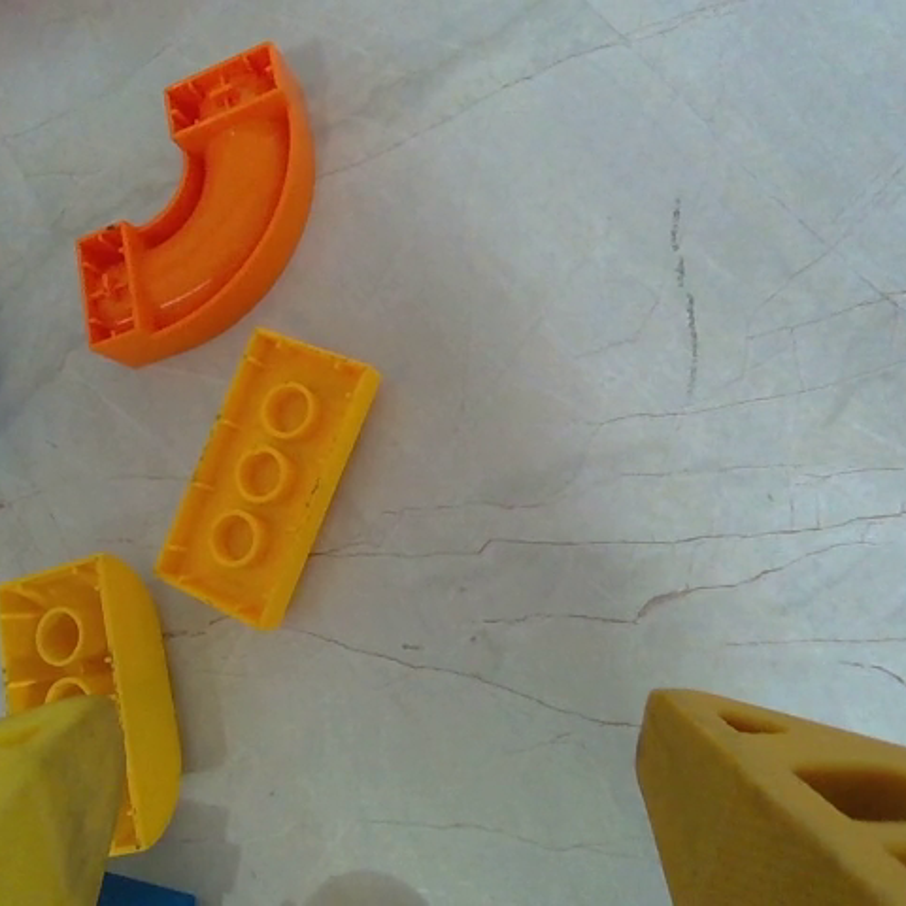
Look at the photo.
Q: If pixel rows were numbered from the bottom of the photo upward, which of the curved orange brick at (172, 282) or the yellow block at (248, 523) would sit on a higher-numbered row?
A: The curved orange brick.
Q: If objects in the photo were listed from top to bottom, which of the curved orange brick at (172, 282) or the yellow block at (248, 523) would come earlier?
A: The curved orange brick.
